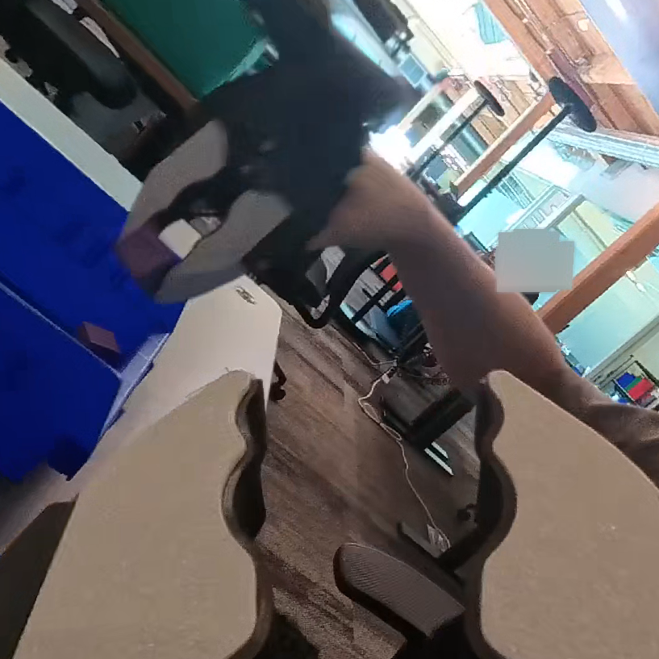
Report the depth value at the spot at pixel <116, 430>. Use cm. Format: JSON

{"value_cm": 47.9}

Tell me which of the spot at pixel <117, 22> and the spot at pixel <475, 547> sits nearer to the lens. Format: JSON

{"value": "spot at pixel <117, 22>"}

Determine whether the spot at pixel <339, 56> or the spot at pixel <201, 127> is closer to the camera. Format: JSON

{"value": "spot at pixel <339, 56>"}

Is the spot at pixel <6, 326> further back in the scene than the spot at pixel <456, 469>? Format: JSON

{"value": false}

I'd like to know the distance between the spot at pixel <475, 547> and the spot at pixel <456, 469>. Use cm. Format: JSON

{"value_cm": 129.5}

